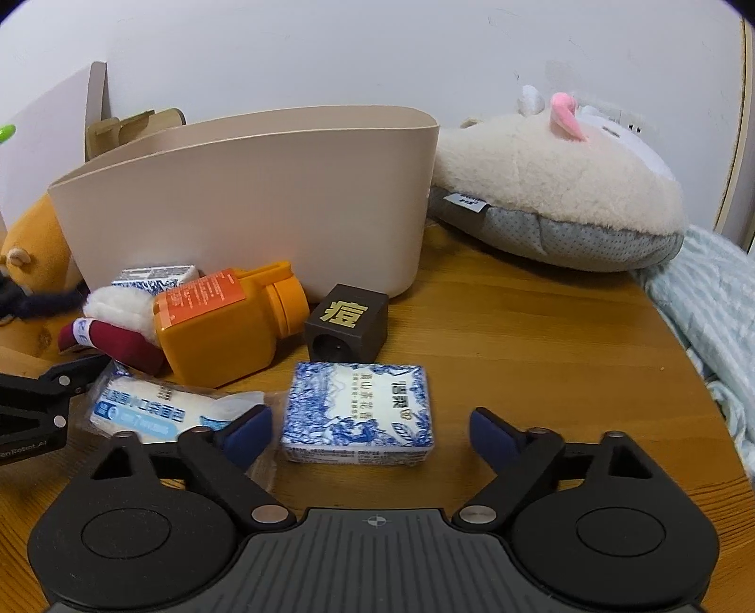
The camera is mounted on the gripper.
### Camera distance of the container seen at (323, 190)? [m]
About 0.170 m

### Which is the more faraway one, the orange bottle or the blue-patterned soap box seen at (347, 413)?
The orange bottle

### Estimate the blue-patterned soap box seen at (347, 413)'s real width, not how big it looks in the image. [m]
About 0.058 m

